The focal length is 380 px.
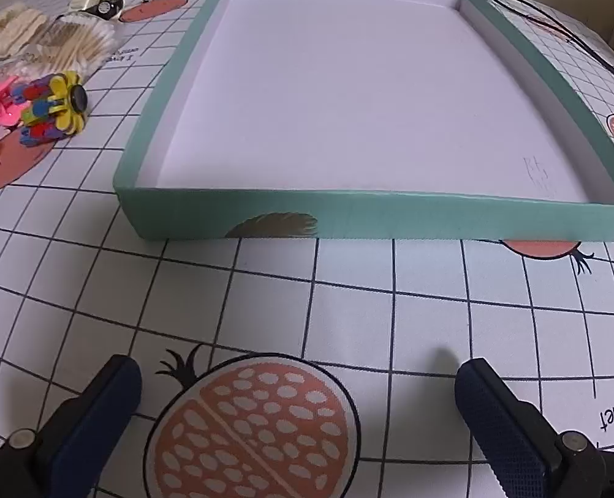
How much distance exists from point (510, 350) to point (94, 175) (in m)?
0.198

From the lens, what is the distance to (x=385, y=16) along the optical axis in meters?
0.269

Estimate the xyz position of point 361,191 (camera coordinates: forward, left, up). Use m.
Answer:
(0.120, -0.018, 0.018)

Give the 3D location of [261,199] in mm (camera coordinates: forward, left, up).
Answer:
(121, 15, 16)

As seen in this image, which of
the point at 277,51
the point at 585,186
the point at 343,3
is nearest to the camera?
the point at 585,186

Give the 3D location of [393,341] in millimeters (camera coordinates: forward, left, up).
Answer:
(122, -29, -31)

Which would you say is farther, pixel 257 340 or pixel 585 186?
pixel 585 186

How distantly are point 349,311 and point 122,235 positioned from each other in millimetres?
96

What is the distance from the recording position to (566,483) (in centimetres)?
4.8

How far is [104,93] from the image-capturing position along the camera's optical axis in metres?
0.204

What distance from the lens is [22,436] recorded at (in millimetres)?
58

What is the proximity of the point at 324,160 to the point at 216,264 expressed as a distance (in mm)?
68

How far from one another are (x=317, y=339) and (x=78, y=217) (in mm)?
119

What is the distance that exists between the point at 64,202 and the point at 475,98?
238 millimetres

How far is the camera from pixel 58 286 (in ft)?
0.422

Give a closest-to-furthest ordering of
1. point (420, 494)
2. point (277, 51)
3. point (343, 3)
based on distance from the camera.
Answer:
point (420, 494) → point (277, 51) → point (343, 3)

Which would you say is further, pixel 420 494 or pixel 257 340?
pixel 257 340

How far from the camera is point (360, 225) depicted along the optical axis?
135mm

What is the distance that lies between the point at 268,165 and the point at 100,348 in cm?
10.3

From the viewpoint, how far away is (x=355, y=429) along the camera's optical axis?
105 mm

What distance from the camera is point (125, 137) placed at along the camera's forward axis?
0.583 feet

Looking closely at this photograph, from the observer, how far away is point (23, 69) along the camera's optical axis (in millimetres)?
191

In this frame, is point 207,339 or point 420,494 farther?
point 207,339
